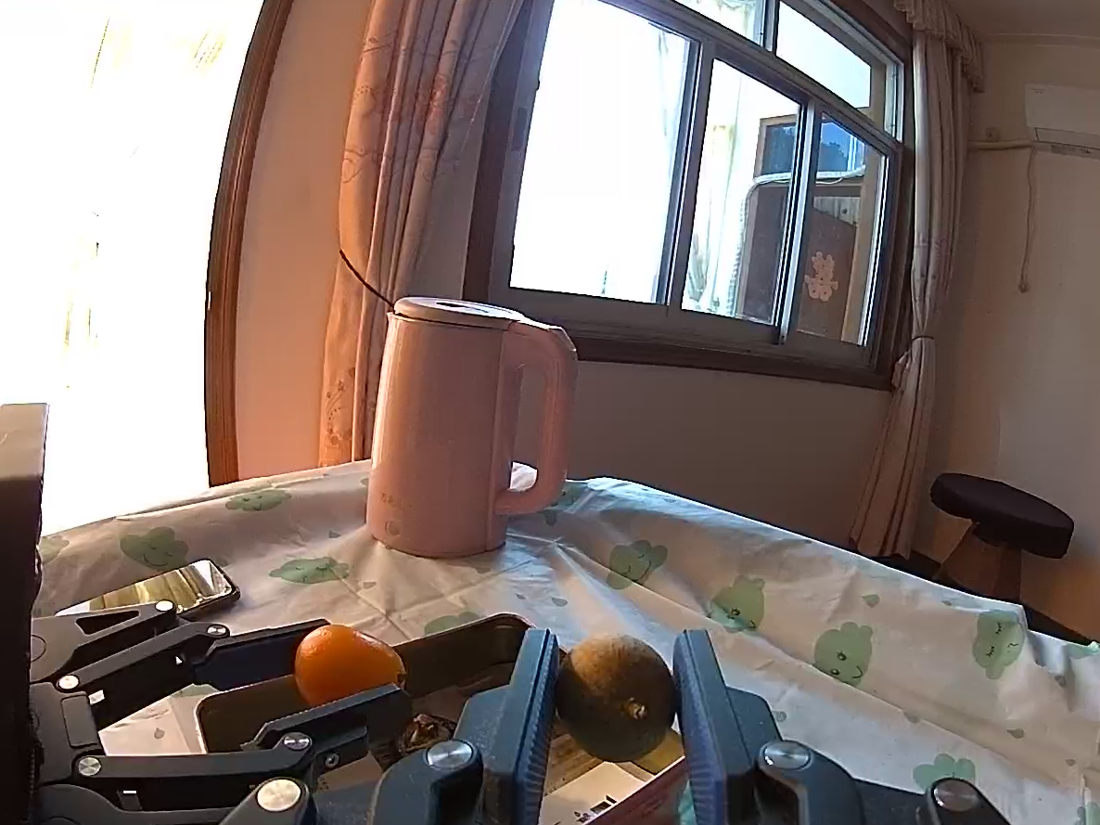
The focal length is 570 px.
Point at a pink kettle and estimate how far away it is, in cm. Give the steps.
Position in the image: (441, 496)
Edge pixels: (458, 556), (486, 304)
Apparent span = √((486 - 458)² + (556 - 304)²) = 254 px
True span ≈ 21.8 cm
Distance from the camera = focal length · true span / apparent span = 570 · 21.8 / 254 = 48.9 cm
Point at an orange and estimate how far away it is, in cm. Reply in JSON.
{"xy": [338, 660], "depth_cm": 16.4}
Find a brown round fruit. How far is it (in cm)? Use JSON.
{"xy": [616, 689], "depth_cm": 10.5}
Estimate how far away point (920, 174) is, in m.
1.761
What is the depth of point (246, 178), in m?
0.792
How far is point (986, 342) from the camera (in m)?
2.025
